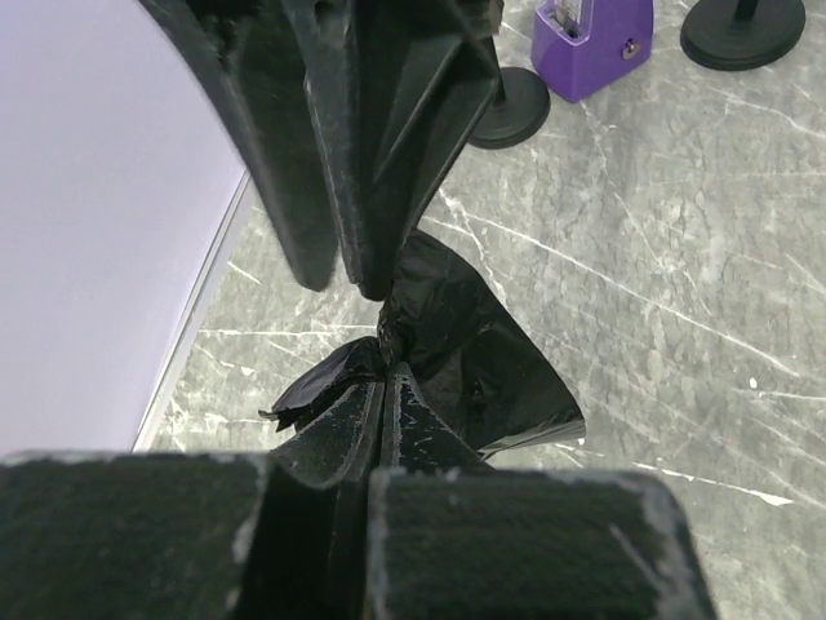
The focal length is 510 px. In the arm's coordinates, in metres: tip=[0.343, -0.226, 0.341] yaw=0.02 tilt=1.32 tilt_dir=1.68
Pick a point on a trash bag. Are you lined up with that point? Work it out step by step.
Trash bag: pixel (480, 371)
Where the gripper would land if lowered straight down: (537, 484)
Error right in the picture: about 0.020 m (measured in the arm's xy plane; from this camera angle, the point appears left of the landing spot)
Error up in the picture: about 0.009 m
Picture right, in the arm's axes = (cos(yaw), sin(yaw)) = (cos(0.02), sin(0.02)) = (1.000, 0.020)
Picture up, in the arm's axes = (-sin(yaw), cos(yaw)) = (-0.020, 1.000)
Move = error right * picture right + error up * picture up = 0.020 * (1.000, 0.020) + 0.009 * (-0.020, 1.000) = (0.020, 0.009) m
New position = tip + move = (0.343, -0.226) + (0.020, 0.009) = (0.363, -0.217) m
Distance to move = sqrt(0.020^2 + 0.009^2) = 0.022 m
Lined up (within 0.02 m)? 0.022 >= 0.02, so no
